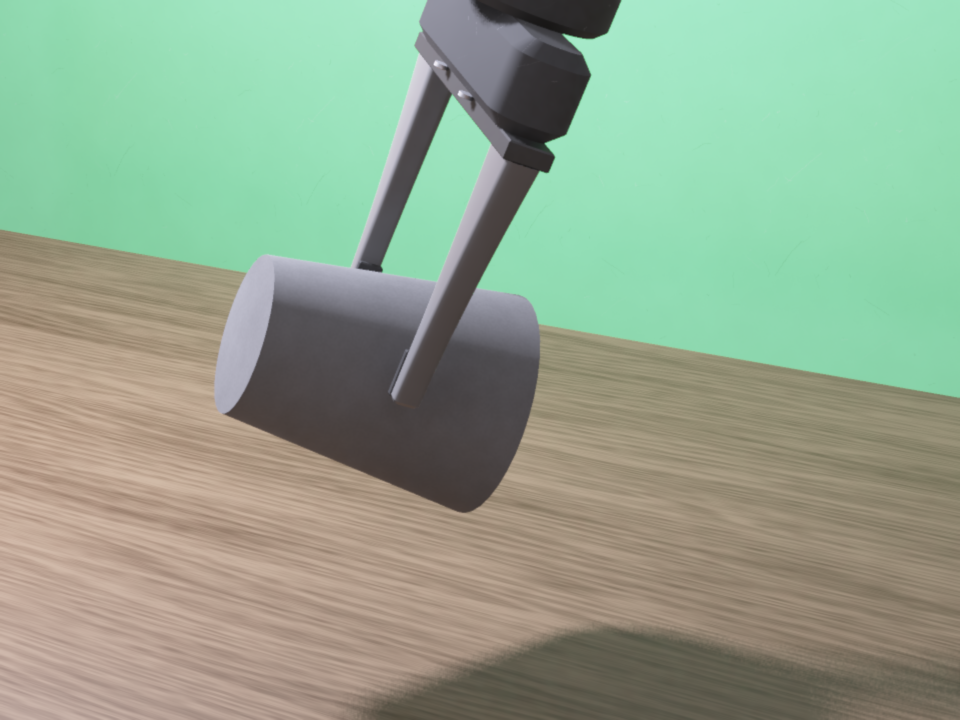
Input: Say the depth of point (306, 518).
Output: 83.0 centimeters
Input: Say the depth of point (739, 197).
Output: 114.9 centimeters
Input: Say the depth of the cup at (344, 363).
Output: 64.4 centimeters
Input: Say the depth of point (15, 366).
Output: 102.9 centimeters
